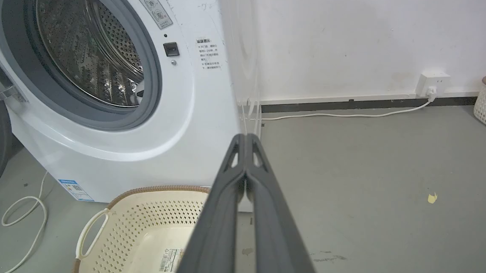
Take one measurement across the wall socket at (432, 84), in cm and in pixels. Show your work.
Real size ≈ 11.6 cm
Endpoints: (417, 84), (449, 84)
Apparent size = 449 - 417 = 32 px
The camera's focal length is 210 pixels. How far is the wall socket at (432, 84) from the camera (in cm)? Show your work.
Depth = focal length * real size / apparent size = 210 * 11.6 / 32 = 76.1 cm
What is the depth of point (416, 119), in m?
0.81
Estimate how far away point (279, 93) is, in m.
0.91
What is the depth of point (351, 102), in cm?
88.4
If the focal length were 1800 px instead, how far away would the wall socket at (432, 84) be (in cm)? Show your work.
Depth = focal length * real size / apparent size = 1800 * 11.6 / 32 = 652.5 cm
